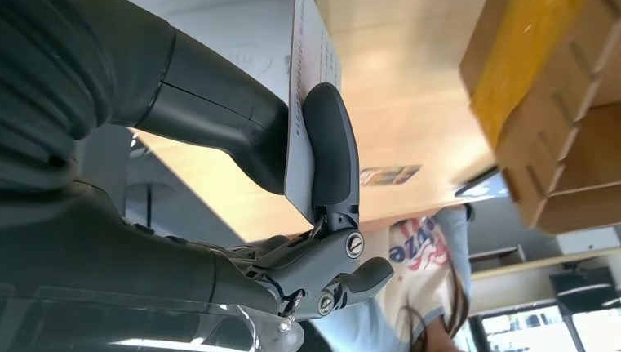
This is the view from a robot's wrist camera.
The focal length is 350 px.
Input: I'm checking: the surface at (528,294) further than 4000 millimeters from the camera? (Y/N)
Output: N.
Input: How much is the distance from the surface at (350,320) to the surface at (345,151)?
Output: 659 millimeters.
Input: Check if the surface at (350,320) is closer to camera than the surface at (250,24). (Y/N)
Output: N.
